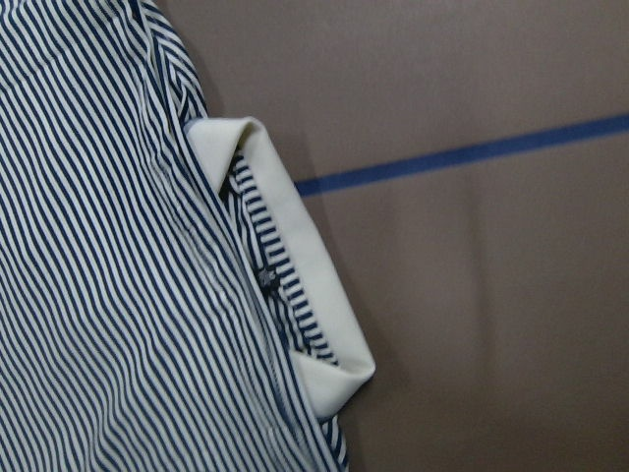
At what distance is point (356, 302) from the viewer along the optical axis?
0.266m

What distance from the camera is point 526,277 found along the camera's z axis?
9.95 inches

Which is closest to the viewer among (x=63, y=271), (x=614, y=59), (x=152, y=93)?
(x=614, y=59)

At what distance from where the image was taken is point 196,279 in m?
0.278

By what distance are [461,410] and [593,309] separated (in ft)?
0.301

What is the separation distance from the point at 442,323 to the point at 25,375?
11.01 inches

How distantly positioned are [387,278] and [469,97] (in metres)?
0.111

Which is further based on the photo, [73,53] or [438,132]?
[73,53]

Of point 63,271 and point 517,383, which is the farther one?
point 63,271

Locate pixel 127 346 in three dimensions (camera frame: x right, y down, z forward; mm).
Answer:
(-121, 72, 292)

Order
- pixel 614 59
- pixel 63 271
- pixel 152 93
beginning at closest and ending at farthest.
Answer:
1. pixel 614 59
2. pixel 152 93
3. pixel 63 271

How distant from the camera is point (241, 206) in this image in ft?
0.883

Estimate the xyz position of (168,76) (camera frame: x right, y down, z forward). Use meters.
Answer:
(-0.089, -0.096, 0.274)

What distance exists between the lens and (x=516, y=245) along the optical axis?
253 mm

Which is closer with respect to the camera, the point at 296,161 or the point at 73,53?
the point at 296,161

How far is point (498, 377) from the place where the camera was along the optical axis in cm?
25.7

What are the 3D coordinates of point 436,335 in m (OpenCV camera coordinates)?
(0.070, 0.058, 0.261)

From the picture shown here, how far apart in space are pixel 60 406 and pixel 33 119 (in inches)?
7.61

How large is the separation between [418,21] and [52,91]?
0.770 feet

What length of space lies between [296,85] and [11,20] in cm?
19.8

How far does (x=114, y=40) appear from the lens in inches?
11.11

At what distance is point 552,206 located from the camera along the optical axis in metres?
0.249

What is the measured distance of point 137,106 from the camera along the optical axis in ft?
0.933
